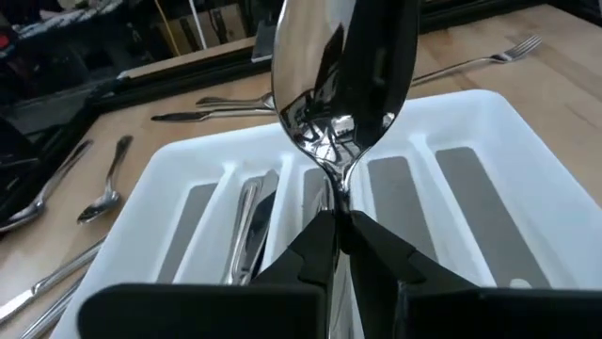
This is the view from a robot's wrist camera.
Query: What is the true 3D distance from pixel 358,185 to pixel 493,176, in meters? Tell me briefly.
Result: 0.105 m or so.
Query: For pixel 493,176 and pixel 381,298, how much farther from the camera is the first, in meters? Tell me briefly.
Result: Looks like 0.170 m.
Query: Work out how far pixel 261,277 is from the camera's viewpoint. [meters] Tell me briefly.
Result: Approximately 0.063 m.
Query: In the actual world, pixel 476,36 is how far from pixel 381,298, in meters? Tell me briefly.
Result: Estimated: 0.458 m.
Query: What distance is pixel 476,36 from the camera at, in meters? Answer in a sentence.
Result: I'd estimate 0.410 m.
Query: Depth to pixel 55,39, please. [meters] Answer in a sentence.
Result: That's 1.665 m.
